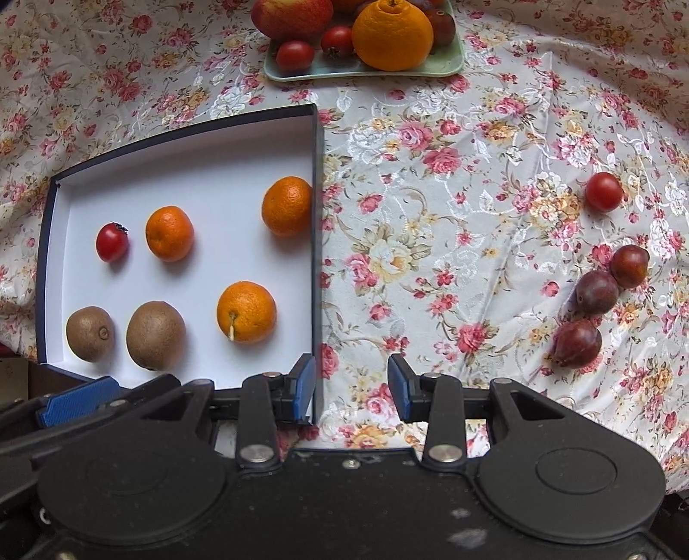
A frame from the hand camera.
Q: Judge whether the box @ (316, 215) lies more than 9 cm away from the camera. Return a boolean.
A: true
Q: Guess how far the spot at (420, 188) is from the lens.
A: 22.4 cm
Q: How much distance separates the camera from the spot at (274, 237)?
A: 22.7 cm
Q: Am I right that the spot at (590, 143) is closer to the camera than the spot at (298, 387), or not? Return a boolean.
A: false
Q: Calculate the distance from the spot at (583, 353) to the box @ (316, 215).
A: 20.1 cm
Q: Checking: how far is the spot at (274, 237) from the spot at (590, 143)?
A: 28.7 cm
Q: At what distance from the camera does the spot at (88, 297) appear?
A: 24.3 cm
Q: Can you tell if the spot at (367, 372) is more than 50 cm away from the camera? Return a boolean.
A: false
